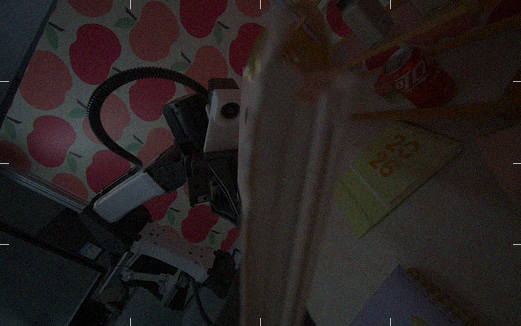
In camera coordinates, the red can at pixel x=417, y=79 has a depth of 31.6 centimeters.
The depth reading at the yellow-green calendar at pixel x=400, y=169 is 33.1 centimeters.
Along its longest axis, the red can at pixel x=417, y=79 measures 12.4 centimeters.
